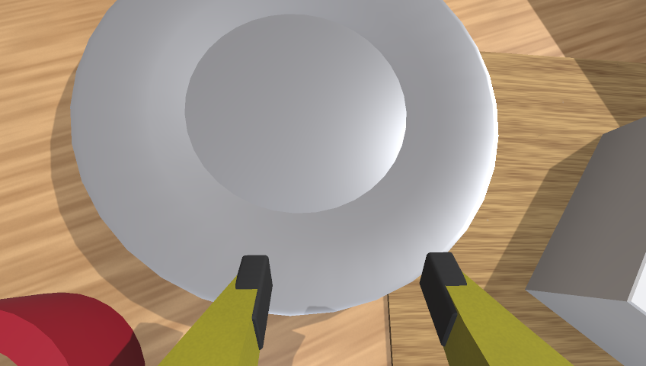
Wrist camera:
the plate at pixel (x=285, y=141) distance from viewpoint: 0.18 m
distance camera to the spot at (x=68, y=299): 0.14 m
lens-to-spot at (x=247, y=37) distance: 0.20 m
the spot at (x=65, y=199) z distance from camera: 0.17 m
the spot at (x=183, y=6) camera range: 0.19 m
